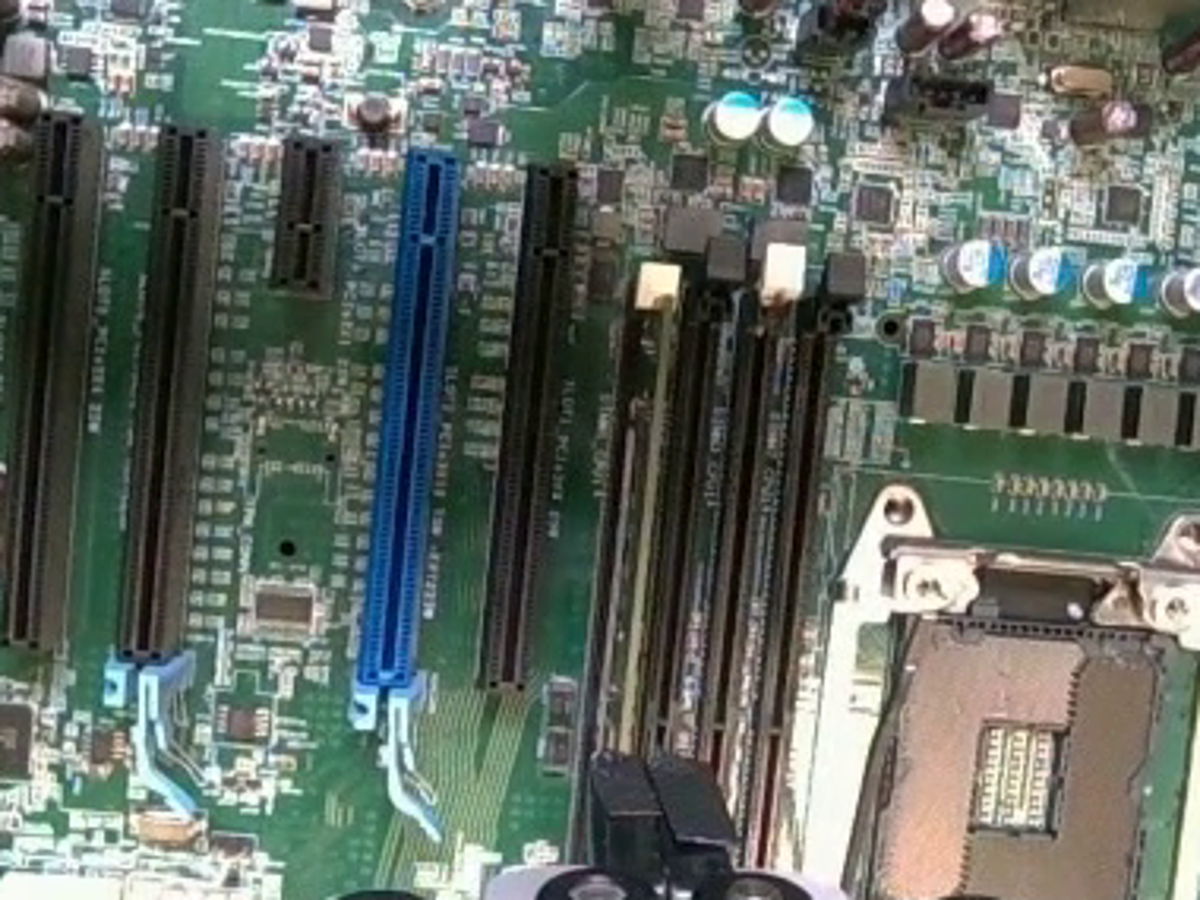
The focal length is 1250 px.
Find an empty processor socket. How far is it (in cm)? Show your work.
Location: (1034, 743)
Opposite edges: (872, 768), (1142, 793)
Size in pixels = sqrt((1142 - 872)^2 + (793 - 768)^2) = 271 px
Physical size ≈ 5.1 cm
Depth = focal length * physical size / size in pixels = 1250 * 5.1 / 271 = 23.5 cm
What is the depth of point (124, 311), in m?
0.214
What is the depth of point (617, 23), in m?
0.218
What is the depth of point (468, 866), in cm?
22.3
